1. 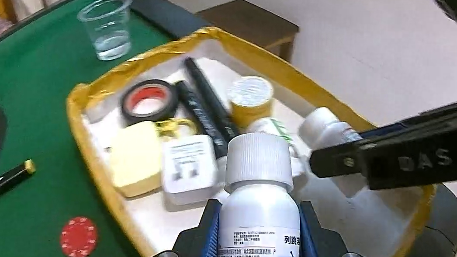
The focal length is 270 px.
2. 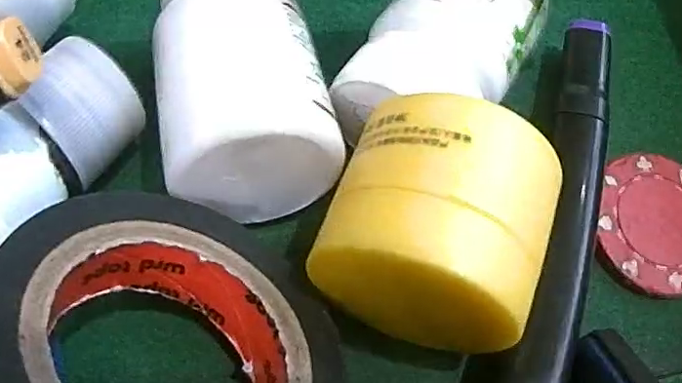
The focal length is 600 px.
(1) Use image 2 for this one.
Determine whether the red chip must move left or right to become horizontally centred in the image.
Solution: Left.
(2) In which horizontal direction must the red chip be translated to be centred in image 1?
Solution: Right.
